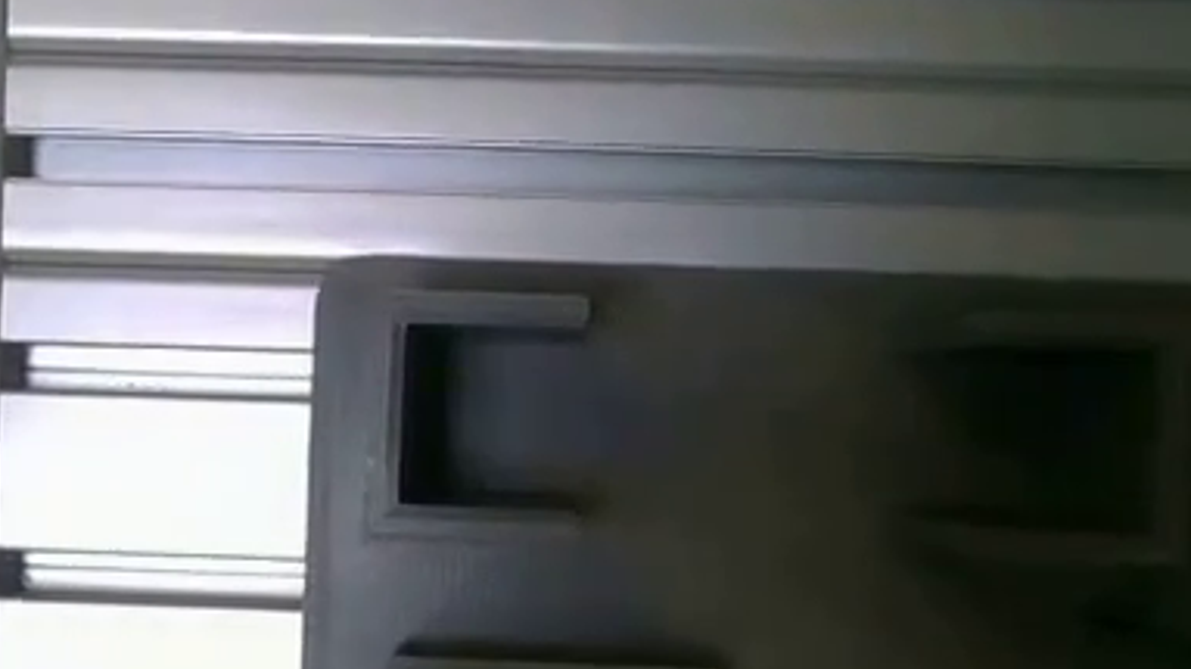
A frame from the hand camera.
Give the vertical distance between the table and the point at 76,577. 0.0 cm
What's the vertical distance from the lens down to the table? 23.3 cm
